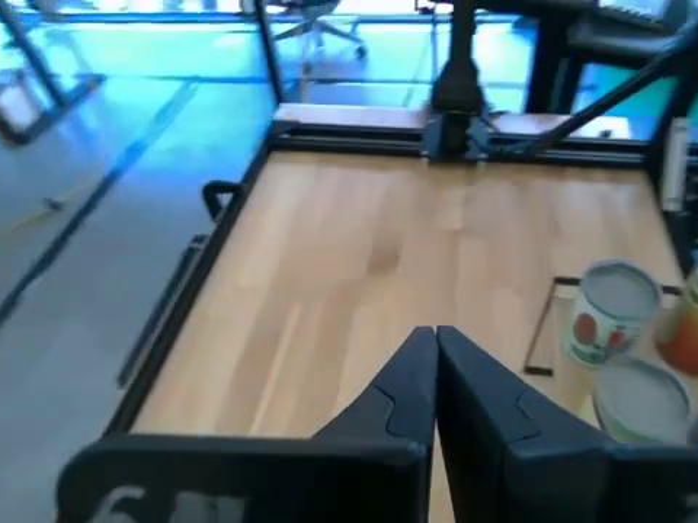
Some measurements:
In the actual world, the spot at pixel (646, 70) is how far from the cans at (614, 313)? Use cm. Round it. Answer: As the crow flies, the spot at pixel (646, 70) to the cans at (614, 313) is 54 cm.
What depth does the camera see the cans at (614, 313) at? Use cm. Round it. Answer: The camera is separated from the cans at (614, 313) by 36 cm.
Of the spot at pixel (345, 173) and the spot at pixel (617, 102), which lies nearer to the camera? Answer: Between the spot at pixel (345, 173) and the spot at pixel (617, 102), the lens is nearest to the spot at pixel (617, 102).
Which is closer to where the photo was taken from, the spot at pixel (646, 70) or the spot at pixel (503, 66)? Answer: Of the two, the spot at pixel (646, 70) and the spot at pixel (503, 66), the one nearest the camera is the spot at pixel (646, 70).
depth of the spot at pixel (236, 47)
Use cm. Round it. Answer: The distance between the camera and the spot at pixel (236, 47) comes out to 346 cm.
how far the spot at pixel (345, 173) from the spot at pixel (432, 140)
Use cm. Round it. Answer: The distance separating the spot at pixel (345, 173) and the spot at pixel (432, 140) is roughly 18 cm.
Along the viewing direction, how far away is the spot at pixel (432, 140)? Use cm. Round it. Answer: Along the camera's viewing axis, the spot at pixel (432, 140) is 89 cm out.
